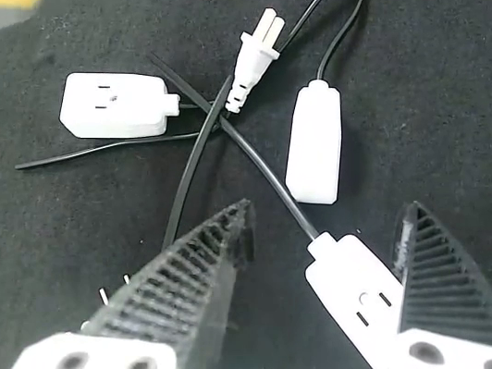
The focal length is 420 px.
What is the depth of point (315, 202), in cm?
19.1
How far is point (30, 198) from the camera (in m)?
0.230
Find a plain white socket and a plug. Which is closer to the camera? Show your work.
Plain white socket: pixel (316, 141), depth: about 18.2 cm
Plug: pixel (252, 58), depth: about 21.2 cm
Comparison: 18.2 < 21.2
Closer: plain white socket
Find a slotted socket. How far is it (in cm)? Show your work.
Location: (117, 105)
Endpoints: (61, 105), (179, 105)
Size in the image = 179 - 61 = 118 px
Physical size: about 5.9 cm
Distance = focal length * physical size / size in the image = 420 * 5.9 / 118 = 21.0 cm
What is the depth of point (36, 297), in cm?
21.4
